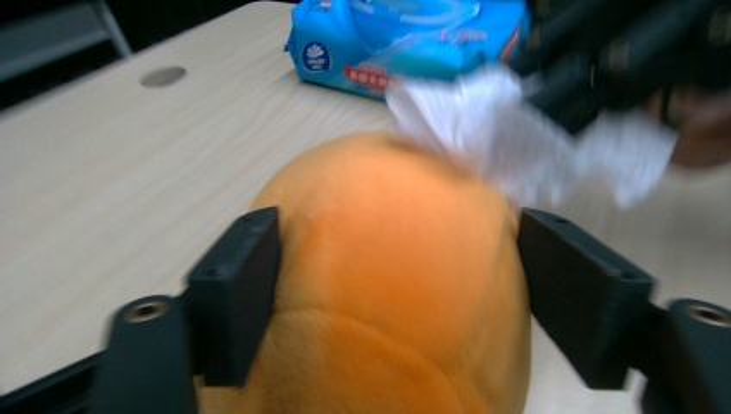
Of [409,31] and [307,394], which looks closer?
[307,394]

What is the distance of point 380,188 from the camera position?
86 mm

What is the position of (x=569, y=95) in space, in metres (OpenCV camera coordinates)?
(0.060, -0.033, 0.110)

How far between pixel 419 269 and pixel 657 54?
94 mm

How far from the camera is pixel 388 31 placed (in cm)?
30.6

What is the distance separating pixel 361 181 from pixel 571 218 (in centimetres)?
19.8

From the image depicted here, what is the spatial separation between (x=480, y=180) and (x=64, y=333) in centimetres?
23.0

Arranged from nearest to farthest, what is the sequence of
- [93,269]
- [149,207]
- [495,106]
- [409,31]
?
[495,106] → [93,269] → [149,207] → [409,31]

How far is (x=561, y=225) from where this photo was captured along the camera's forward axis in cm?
8.5

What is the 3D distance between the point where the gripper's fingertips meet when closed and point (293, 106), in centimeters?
27.0

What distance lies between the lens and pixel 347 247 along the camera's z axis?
0.264ft

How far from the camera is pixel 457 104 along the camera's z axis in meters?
0.107

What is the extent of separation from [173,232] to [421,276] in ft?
0.729

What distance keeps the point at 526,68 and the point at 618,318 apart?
0.313ft

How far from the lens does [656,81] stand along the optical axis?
109 mm

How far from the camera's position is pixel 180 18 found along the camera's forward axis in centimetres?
177.0

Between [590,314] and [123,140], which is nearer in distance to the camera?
[590,314]

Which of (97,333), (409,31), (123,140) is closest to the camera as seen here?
(97,333)

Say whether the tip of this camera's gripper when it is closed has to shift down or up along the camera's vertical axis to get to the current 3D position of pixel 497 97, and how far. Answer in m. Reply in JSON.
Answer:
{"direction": "up", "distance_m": 0.039}

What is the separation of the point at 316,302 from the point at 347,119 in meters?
0.270

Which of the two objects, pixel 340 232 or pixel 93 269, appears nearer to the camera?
pixel 340 232

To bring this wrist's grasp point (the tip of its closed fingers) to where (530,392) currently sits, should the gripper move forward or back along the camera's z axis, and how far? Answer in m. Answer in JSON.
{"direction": "forward", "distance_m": 0.053}

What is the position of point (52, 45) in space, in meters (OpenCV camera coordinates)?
(-1.331, -0.688, 1.581)

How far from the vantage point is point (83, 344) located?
7.74 inches

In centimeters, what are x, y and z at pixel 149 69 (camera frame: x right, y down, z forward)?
(-25.0, -15.9, 42.9)

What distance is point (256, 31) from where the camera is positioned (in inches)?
19.24

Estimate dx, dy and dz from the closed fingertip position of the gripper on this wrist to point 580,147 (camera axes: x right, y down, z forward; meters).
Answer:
(0.058, -0.026, 0.003)
